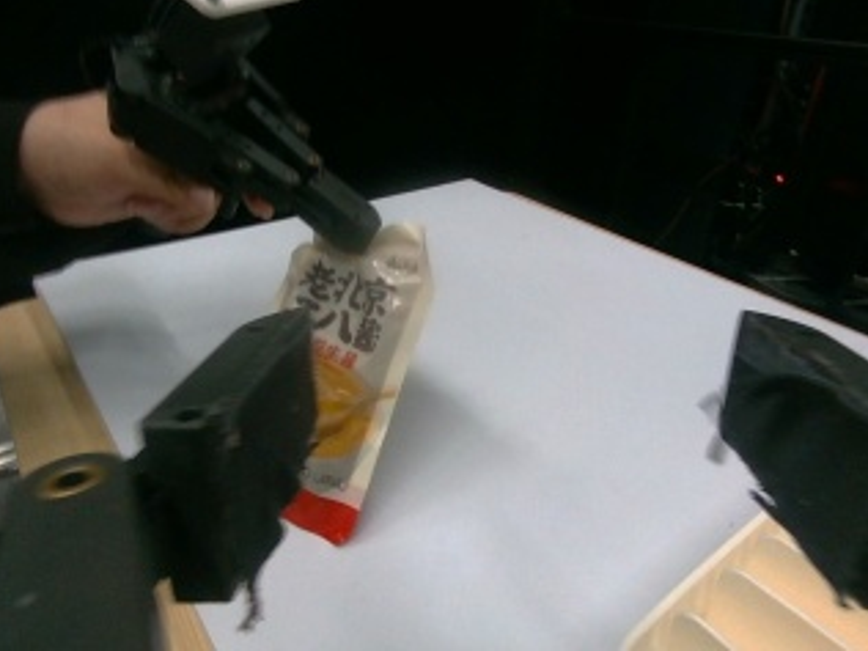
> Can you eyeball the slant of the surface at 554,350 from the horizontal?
0°
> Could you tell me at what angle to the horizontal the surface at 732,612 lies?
55°
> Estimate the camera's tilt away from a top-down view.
60°
